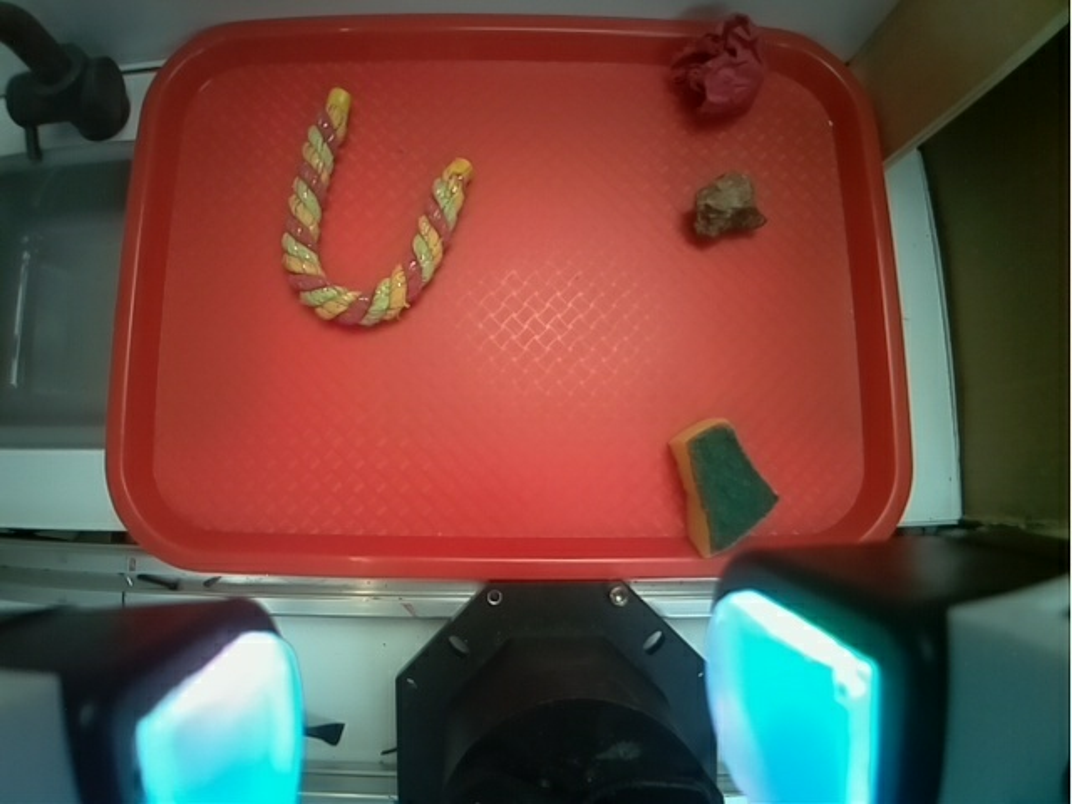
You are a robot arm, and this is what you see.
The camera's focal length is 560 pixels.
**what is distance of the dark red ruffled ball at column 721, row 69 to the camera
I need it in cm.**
28 centimetres

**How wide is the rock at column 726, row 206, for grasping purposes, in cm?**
3 centimetres

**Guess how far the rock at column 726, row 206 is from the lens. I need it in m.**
0.28 metres

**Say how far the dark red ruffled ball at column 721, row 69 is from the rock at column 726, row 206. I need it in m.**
0.08 metres

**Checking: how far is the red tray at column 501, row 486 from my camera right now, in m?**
0.28 metres

